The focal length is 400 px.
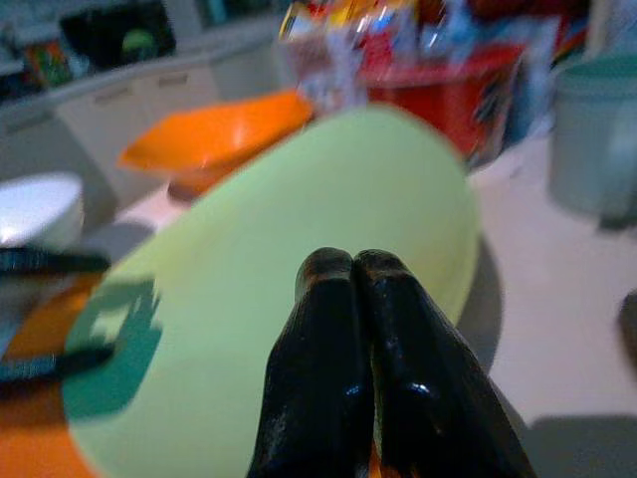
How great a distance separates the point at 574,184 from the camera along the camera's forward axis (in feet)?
0.75

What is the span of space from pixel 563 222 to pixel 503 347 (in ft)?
0.37

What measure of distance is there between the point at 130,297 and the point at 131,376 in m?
0.06

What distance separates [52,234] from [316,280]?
0.24 m

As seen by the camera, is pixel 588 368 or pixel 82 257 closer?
pixel 588 368

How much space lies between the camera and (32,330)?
231 millimetres

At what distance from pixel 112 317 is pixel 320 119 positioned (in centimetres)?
30.8

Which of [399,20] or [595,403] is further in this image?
[399,20]

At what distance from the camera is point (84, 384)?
19.3 cm

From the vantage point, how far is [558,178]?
23.7 centimetres

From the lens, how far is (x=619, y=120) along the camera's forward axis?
7.78 inches

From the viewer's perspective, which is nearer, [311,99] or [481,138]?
[481,138]

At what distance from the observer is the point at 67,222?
268 mm

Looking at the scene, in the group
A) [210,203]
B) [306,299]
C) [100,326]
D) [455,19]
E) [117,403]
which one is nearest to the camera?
[306,299]

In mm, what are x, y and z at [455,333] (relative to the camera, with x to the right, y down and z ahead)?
(24, 17, 66)

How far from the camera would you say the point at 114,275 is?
248 millimetres

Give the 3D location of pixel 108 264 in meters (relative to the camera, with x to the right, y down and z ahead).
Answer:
(-0.129, 0.020, 0.255)

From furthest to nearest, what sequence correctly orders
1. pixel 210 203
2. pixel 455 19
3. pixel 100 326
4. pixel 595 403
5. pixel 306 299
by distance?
pixel 455 19
pixel 210 203
pixel 100 326
pixel 595 403
pixel 306 299

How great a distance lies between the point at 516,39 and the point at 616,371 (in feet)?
0.89

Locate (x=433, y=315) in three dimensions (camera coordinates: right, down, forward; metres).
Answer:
(0.020, 0.014, 0.066)

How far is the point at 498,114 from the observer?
12.28 inches

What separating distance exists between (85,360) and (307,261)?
0.542 feet

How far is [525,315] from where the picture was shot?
7.19 inches
